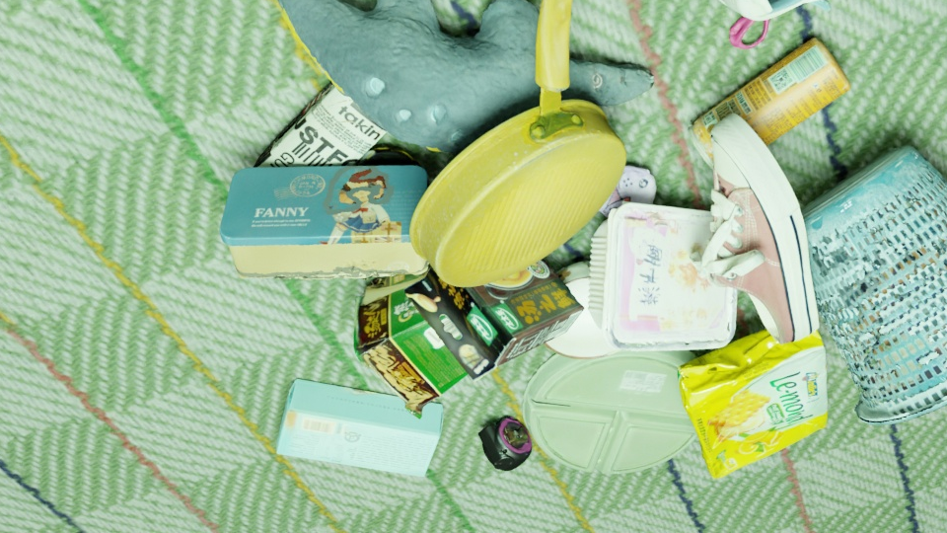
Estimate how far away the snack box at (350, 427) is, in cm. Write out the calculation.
Endpoints: (284, 415), (438, 443)
Real size ~ 17.8 cm
Size in the image = sqrt((438 - 284)**2 + (443 - 415)**2) = 157 px
Focal length ~ 910 px
Depth = focal length * real size / size in the image = 910 * 17.8 / 157 = 103.2 cm
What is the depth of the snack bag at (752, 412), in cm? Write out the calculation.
Endpoints: (687, 415), (825, 354)
Real size ~ 16.6 cm
Size in the image = sqrt((825 - 687)**2 + (415 - 354)**2) = 151 px
Depth = focal length * real size / size in the image = 910 * 16.6 / 151 = 100.0 cm
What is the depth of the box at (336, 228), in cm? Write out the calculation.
Endpoints: (221, 219), (411, 218)
Real size ~ 16.6 cm
Size in the image = sqrt((411 - 221)**2 + (219 - 218)**2) = 190 px
Depth = focal length * real size / size in the image = 910 * 16.6 / 190 = 79.5 cm
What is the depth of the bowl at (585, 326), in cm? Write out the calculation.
Endpoints: (583, 261), (583, 358)
Real size ~ 10.2 cm
Size in the image = 358 - 261 = 97 px
Depth = focal length * real size / size in the image = 910 * 10.2 / 97 = 95.7 cm
